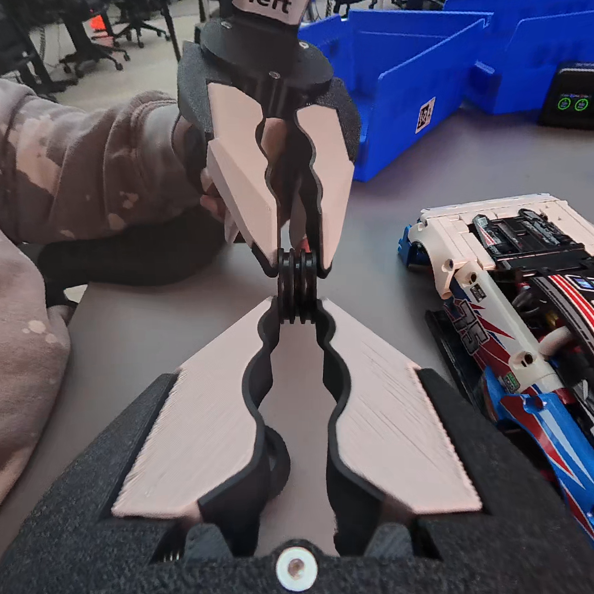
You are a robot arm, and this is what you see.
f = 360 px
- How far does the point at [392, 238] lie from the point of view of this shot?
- It's about 33.9 centimetres away.
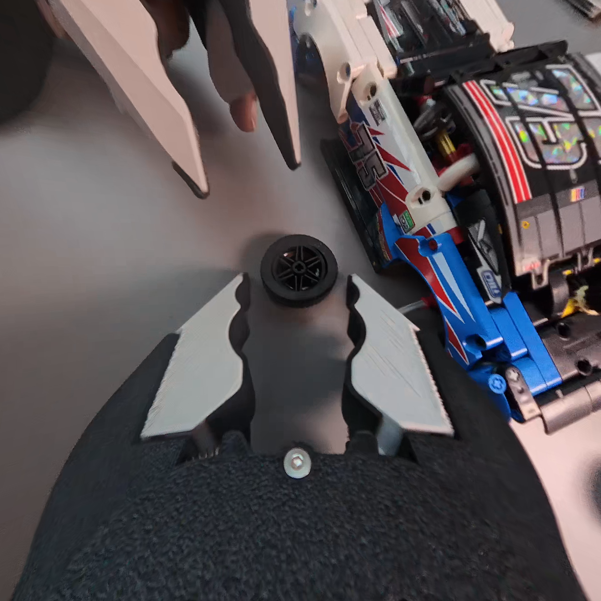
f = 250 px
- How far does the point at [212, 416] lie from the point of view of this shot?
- It's about 6.4 centimetres away.
